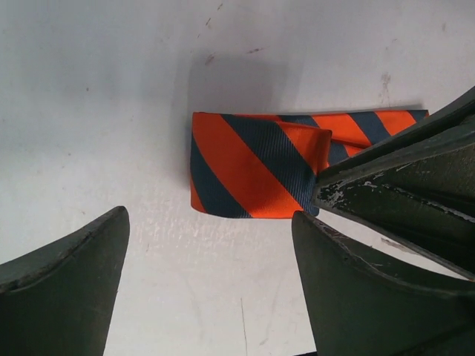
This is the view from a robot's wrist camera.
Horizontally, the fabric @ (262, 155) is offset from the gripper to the right.
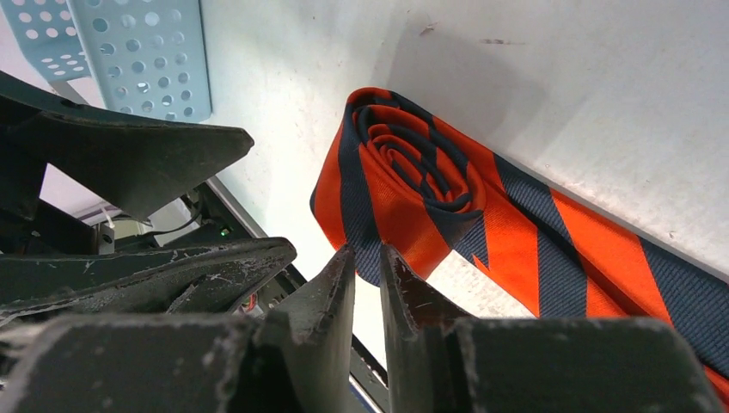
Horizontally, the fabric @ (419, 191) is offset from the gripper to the right.
